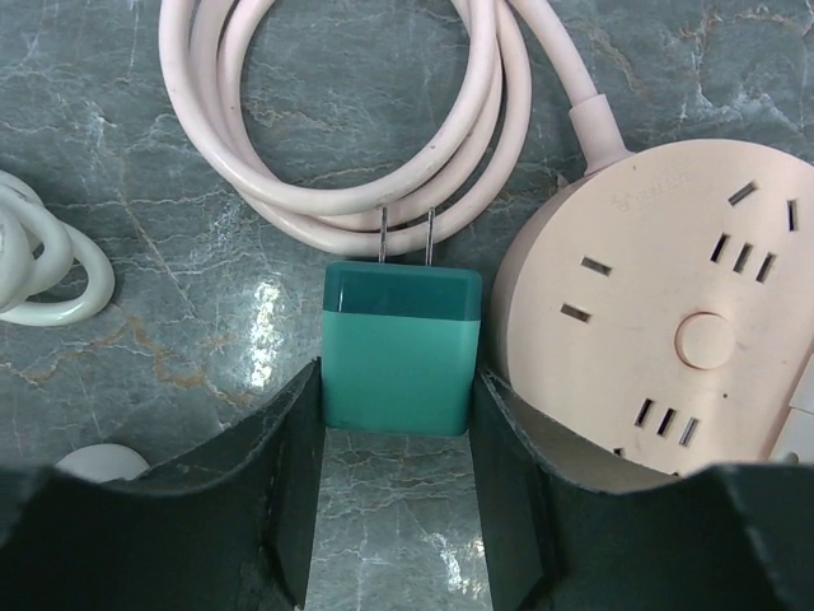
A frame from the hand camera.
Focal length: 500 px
After turning the printed photo 360 degrees, which side of the white corded plug at (29, 225) is the teal plug at (400, 323) on, left or right? right
If the photo were a map with north at the top, would the teal plug at (400, 323) be south of the white corded plug at (29, 225)? yes
Which one, the white corded plug at (29, 225) or the teal plug at (400, 323), is not the rightmost of the two? the white corded plug
